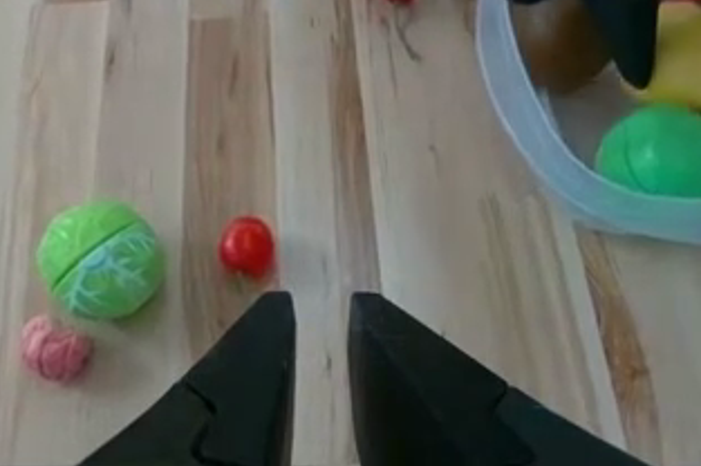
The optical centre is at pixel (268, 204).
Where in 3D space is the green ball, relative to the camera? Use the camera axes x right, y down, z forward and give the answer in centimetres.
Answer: (-6.5, 2.2, 27.9)
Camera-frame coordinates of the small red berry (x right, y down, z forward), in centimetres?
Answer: (-0.9, 1.7, 30.1)
